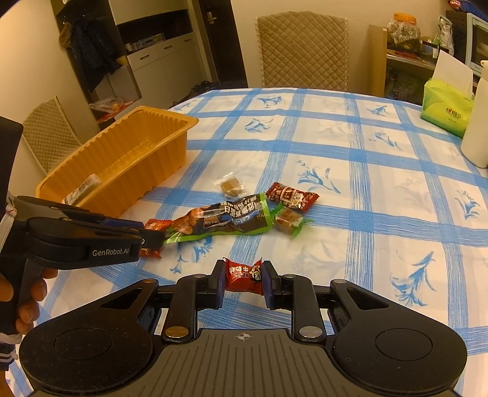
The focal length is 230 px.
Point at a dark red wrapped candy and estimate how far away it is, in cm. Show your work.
Location: (291, 195)
Endpoints: (266, 191), (312, 204)
Apparent span = sqrt((312 - 266)^2 + (204 - 191)^2) = 48 px
Physical span ≈ 5.0 cm
Distance = focal length * physical span / apparent span = 230 * 5.0 / 48 = 24.0 cm
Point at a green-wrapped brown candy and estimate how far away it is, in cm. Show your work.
Location: (288, 221)
Endpoints: (283, 233), (294, 211)
Apparent span = sqrt((294 - 283)^2 + (233 - 211)^2) = 25 px
Physical span ≈ 2.3 cm
Distance = focal length * physical span / apparent span = 230 * 2.3 / 25 = 21.2 cm
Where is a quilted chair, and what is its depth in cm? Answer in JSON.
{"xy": [302, 49], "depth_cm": 81.9}
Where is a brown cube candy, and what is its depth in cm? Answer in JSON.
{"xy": [232, 186], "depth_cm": 25.9}
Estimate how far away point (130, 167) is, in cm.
23.7
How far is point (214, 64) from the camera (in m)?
2.667
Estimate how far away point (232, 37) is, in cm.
230.1
